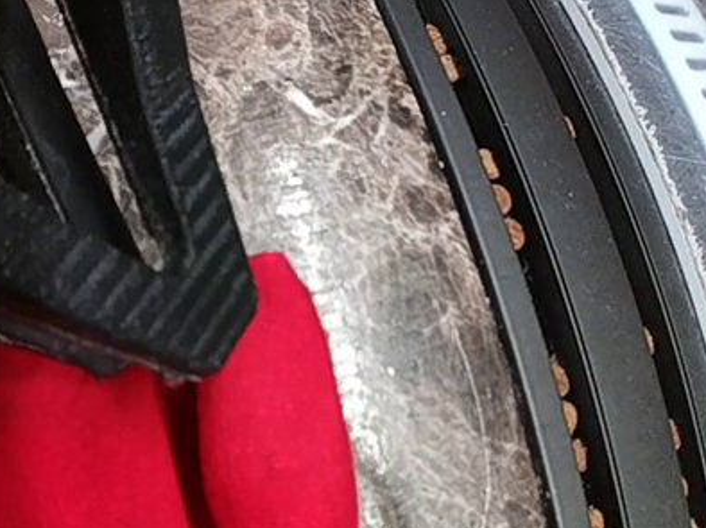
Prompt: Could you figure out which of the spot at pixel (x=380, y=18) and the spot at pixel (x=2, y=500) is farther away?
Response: the spot at pixel (x=380, y=18)

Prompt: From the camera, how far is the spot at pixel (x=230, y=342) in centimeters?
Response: roughly 7.9 cm

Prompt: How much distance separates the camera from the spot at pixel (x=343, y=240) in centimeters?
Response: roughly 12.0 cm

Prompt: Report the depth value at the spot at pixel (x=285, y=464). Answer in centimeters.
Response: roughly 8.2 cm

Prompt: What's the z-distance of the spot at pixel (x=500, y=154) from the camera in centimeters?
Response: roughly 14.3 cm

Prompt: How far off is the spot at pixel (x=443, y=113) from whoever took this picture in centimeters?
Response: roughly 13.7 cm

